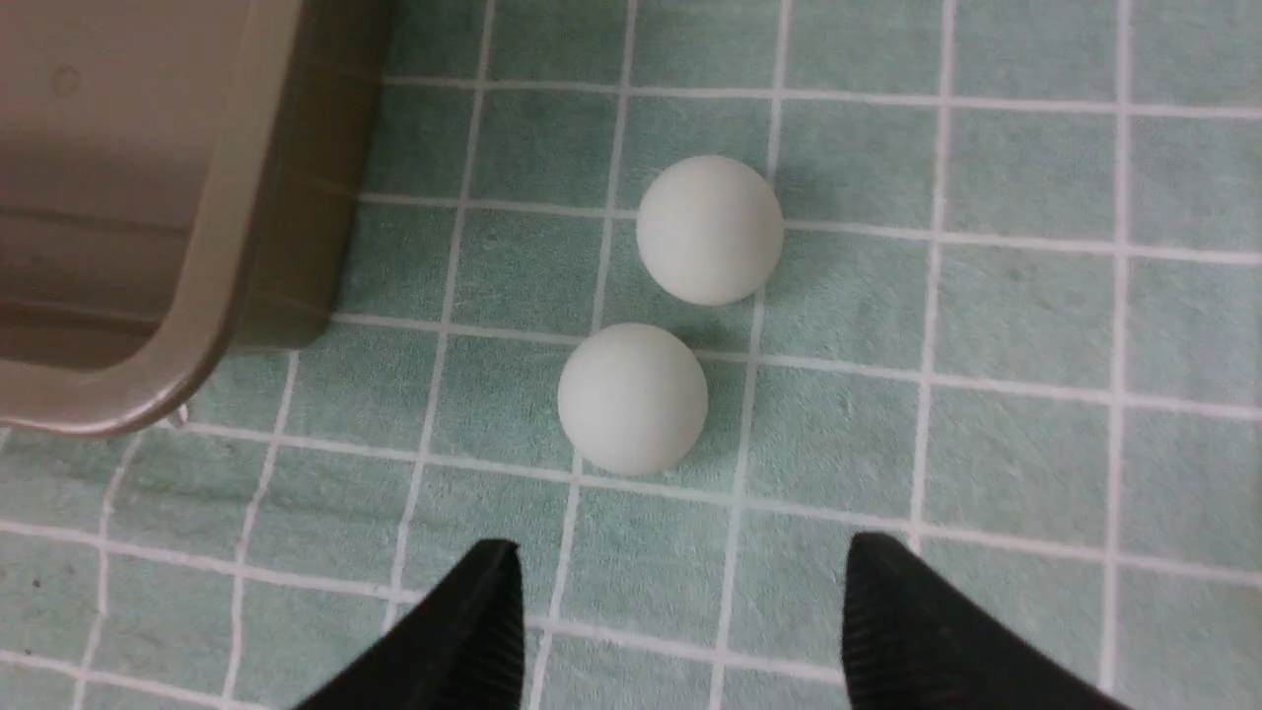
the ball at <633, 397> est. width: 40 mm
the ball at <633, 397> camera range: 229 mm
